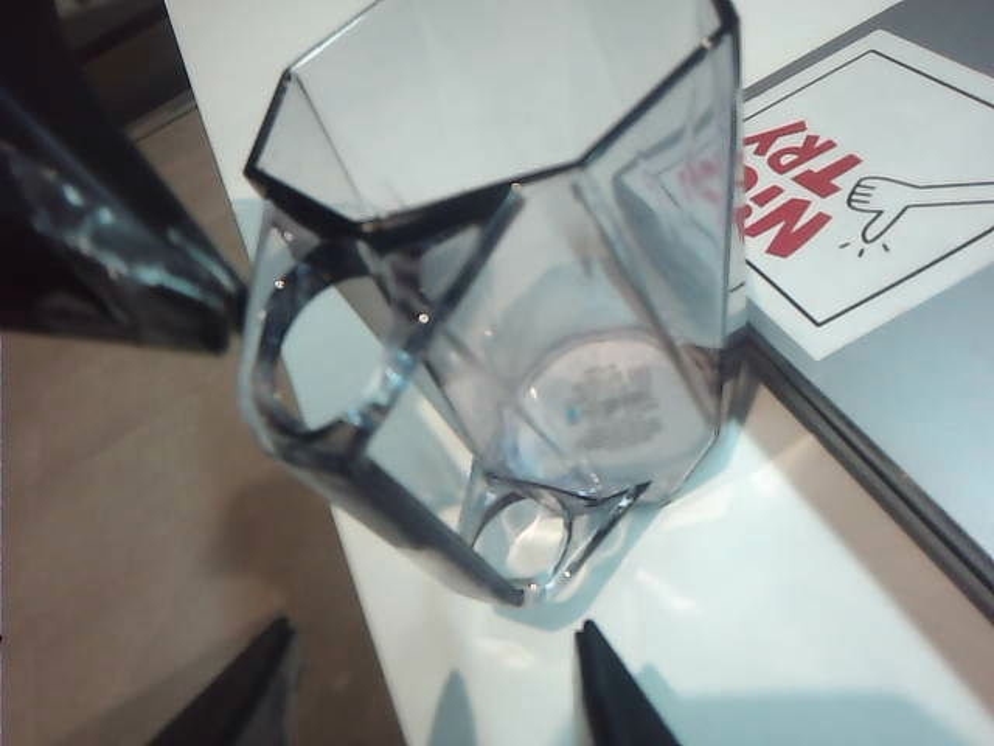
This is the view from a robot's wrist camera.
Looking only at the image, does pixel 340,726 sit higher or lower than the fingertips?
In the image, pixel 340,726 appears lower than the fingertips.
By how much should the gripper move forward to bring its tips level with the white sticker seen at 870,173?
Roughly 12.0 cm ahead of the tips.
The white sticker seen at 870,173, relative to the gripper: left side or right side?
Right, that's it.
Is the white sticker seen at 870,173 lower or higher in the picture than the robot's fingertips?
In the picture, the white sticker seen at 870,173 appears higher than the robot's fingertips.
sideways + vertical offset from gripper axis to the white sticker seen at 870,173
You'd move 9.9 cm right and 3.0 cm up.
